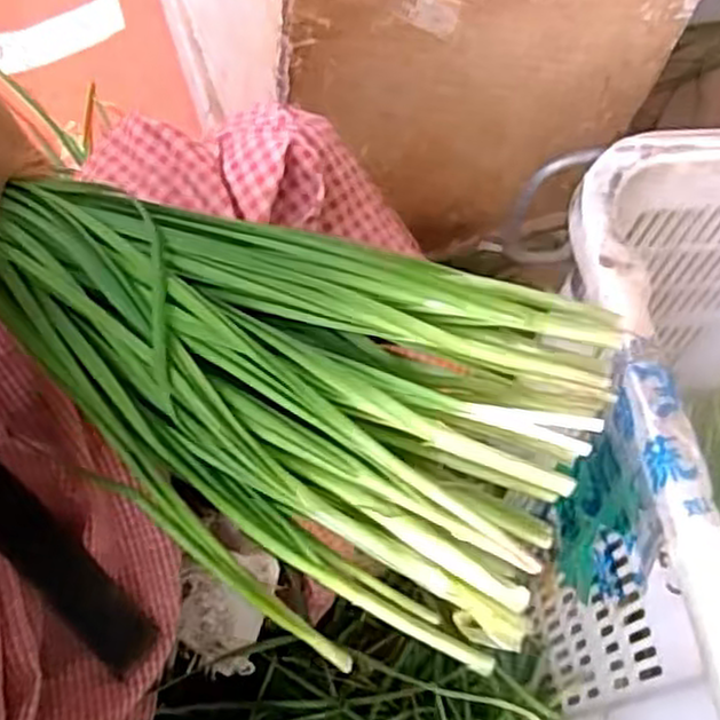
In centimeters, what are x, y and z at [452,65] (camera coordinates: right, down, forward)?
(7.2, -23.6, 68.8)

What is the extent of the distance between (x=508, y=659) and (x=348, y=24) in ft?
1.651

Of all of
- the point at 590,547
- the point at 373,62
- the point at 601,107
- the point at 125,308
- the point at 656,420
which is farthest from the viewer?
the point at 601,107

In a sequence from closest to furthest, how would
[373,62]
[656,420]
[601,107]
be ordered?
[656,420] < [373,62] < [601,107]

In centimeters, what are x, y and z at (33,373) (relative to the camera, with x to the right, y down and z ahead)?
(-17.2, 0.7, 42.7)

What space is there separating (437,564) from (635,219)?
35.6 centimetres

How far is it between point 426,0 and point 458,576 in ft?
1.457

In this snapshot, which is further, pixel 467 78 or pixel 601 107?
pixel 601 107

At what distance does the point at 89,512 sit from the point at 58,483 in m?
0.023

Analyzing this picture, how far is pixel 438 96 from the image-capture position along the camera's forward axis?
28.15 inches

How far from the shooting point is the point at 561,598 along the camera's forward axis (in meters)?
0.647

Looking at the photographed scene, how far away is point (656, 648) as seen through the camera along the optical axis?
1.684ft

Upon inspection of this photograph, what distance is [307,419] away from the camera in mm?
331

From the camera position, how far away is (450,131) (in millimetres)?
762

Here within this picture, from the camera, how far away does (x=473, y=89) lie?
2.376 feet

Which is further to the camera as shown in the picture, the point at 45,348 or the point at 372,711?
the point at 372,711

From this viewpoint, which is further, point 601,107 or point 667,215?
point 601,107

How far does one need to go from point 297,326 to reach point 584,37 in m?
0.509

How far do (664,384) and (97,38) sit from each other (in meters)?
0.832

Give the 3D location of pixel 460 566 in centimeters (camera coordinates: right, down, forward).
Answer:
(3.8, 7.9, 32.8)

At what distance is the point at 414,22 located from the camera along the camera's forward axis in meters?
0.629

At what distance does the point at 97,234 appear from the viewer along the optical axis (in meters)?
0.332

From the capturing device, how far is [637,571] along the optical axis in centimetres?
52.8
